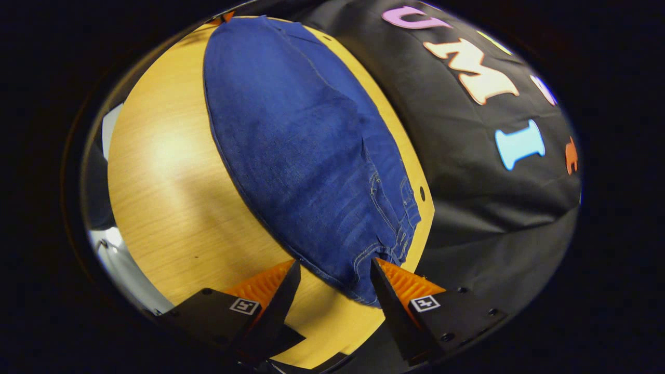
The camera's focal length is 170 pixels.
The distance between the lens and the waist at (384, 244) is 9 in.
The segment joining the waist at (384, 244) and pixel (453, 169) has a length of 21 in.
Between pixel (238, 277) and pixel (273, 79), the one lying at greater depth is pixel (273, 79).
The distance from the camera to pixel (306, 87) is 9 in.
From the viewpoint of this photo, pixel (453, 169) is 21 in away.
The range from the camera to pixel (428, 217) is 21 in.
